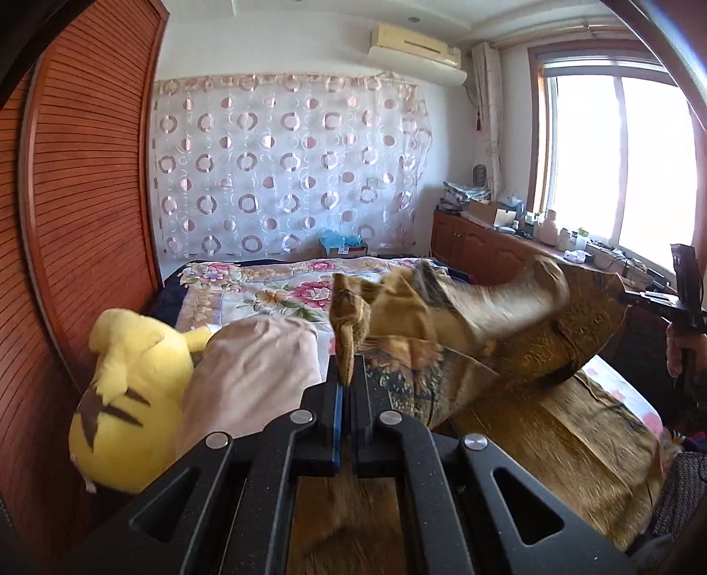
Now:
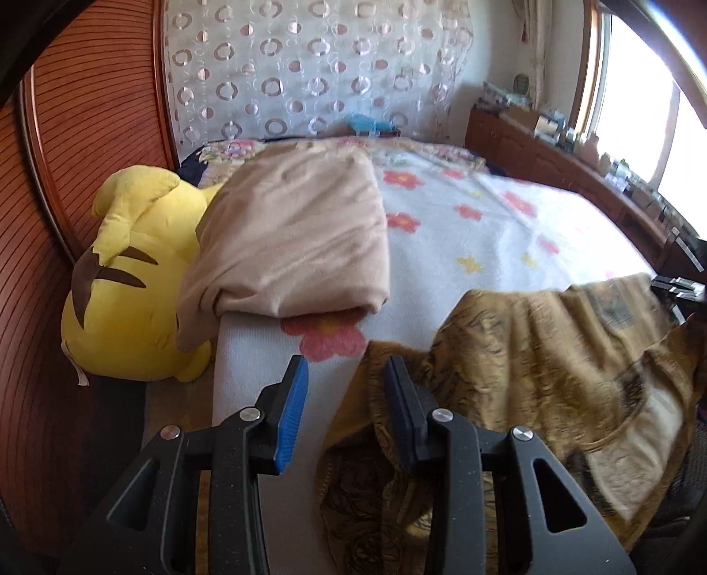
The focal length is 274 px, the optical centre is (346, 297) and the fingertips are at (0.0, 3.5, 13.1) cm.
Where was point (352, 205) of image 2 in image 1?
[295, 395]
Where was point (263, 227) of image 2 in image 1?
[233, 419]
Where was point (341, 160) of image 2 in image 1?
[289, 348]
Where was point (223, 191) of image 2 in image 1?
[201, 370]
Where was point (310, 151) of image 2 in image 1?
[265, 337]
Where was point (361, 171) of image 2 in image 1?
[304, 359]
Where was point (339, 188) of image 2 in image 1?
[285, 380]
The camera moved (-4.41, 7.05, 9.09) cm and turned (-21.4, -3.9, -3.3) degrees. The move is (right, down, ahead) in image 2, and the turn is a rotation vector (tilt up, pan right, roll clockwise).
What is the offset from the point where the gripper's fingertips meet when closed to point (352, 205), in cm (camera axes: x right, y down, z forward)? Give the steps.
Same point in image 1: (295, 395)
Lens distortion: too large to triangulate
Estimated depth ≈ 21.5 cm
Right of the camera ≈ 0.5 cm
Down from the camera ≈ -7.6 cm
Offset = (right, down, depth) - fingertips = (0.5, -7.6, 21.5) - (0.0, 3.5, 13.1) = (0.5, -11.1, 8.4) cm
If I closed now, would that point be between the fingertips? no
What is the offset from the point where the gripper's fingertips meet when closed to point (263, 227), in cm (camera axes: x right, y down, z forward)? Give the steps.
Same point in image 1: (233, 419)
Lens distortion: too large to triangulate
Estimated depth ≈ 18.5 cm
Right of the camera ≈ -5.9 cm
Down from the camera ≈ -5.0 cm
Offset = (right, down, depth) - fingertips = (-5.9, -5.0, 18.5) - (0.0, 3.5, 13.1) = (-5.9, -8.5, 5.4) cm
If I closed now, would that point be between the fingertips? no
